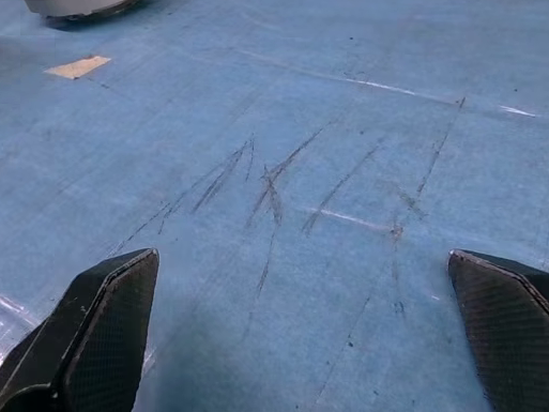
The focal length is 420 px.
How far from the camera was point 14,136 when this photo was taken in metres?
0.183

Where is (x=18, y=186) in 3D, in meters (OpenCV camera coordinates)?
(-0.098, -0.008, 0.158)

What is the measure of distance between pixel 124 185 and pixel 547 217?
13.4 centimetres

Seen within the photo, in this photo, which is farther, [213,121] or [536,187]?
[213,121]

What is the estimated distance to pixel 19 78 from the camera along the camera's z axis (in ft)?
0.726

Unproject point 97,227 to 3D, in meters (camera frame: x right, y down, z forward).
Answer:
(-0.058, 0.007, 0.137)

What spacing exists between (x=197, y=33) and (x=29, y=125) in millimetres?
102

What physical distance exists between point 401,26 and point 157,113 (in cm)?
12.9

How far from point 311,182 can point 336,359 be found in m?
0.062

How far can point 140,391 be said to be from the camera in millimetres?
96

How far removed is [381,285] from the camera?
0.361ft

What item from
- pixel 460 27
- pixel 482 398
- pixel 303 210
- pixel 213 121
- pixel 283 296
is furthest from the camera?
pixel 460 27

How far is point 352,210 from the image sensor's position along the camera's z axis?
0.130 metres

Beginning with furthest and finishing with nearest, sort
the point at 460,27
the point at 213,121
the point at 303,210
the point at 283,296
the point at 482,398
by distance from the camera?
the point at 460,27, the point at 213,121, the point at 303,210, the point at 283,296, the point at 482,398

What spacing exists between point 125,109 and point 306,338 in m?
0.137

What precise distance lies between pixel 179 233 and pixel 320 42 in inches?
5.19

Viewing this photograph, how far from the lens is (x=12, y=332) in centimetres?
11.2

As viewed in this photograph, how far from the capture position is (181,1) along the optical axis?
10.76 inches

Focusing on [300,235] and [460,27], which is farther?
[460,27]

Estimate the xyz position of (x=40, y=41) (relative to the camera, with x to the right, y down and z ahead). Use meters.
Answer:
(-0.144, -0.102, 0.256)

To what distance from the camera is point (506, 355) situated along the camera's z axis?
0.078m

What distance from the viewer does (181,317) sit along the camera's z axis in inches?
4.31
